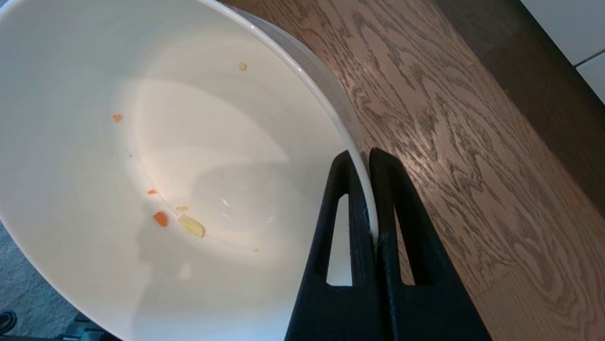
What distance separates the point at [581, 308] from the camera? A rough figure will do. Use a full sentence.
In camera coordinates, the point at [581, 308] has a depth of 59 cm.

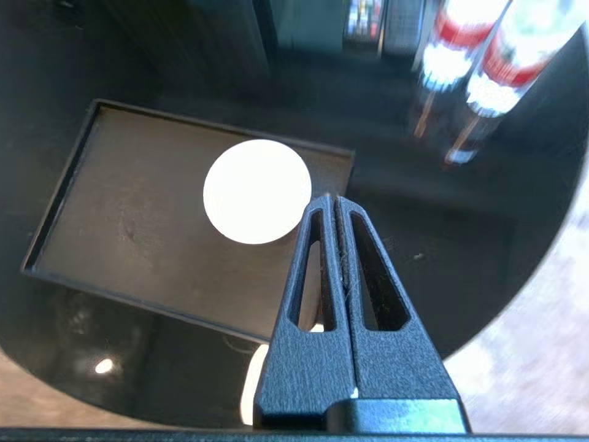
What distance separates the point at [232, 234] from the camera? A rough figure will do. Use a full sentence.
In camera coordinates, the point at [232, 234] has a depth of 46 cm.

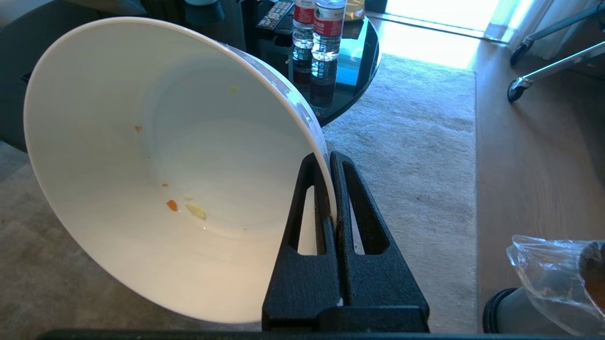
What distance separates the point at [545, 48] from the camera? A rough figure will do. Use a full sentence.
In camera coordinates, the point at [545, 48] has a depth of 153 cm.

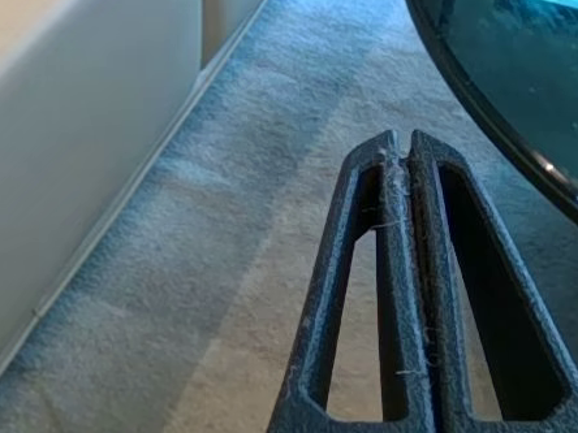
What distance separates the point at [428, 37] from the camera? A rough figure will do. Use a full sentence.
In camera coordinates, the point at [428, 37] has a depth of 62 cm.

